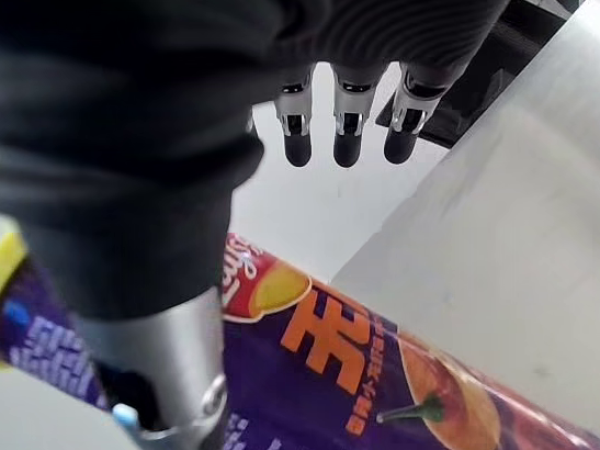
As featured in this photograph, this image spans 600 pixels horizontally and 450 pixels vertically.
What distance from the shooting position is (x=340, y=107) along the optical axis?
0.538 feet

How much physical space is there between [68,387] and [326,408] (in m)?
0.082

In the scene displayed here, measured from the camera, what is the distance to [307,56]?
81mm

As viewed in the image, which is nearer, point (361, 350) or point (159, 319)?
point (159, 319)

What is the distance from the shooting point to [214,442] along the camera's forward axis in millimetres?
89

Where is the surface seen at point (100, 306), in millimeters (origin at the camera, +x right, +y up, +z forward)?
(-37, -15, 62)

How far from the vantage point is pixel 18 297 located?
0.335ft

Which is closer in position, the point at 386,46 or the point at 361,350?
the point at 386,46

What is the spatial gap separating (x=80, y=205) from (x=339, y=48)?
0.064 meters

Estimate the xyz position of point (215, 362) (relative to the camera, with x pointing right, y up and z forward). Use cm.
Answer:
(-2.0, -3.3, 7.9)

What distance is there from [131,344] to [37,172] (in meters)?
0.036

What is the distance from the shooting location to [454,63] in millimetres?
91

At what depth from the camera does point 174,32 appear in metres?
0.044

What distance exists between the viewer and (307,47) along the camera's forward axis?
0.257 feet

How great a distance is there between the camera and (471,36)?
8.0 centimetres

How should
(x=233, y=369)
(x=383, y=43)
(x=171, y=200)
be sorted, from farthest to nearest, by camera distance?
(x=233, y=369) → (x=383, y=43) → (x=171, y=200)

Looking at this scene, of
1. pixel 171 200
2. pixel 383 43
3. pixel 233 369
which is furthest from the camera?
pixel 233 369

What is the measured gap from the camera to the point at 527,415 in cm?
12.8

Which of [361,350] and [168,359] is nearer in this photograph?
[168,359]

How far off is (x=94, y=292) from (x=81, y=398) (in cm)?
7.3

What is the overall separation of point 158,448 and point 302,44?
103 millimetres

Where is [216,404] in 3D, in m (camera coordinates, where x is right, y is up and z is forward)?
(-0.021, -0.046, 0.084)

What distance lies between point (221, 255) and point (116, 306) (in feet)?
0.069
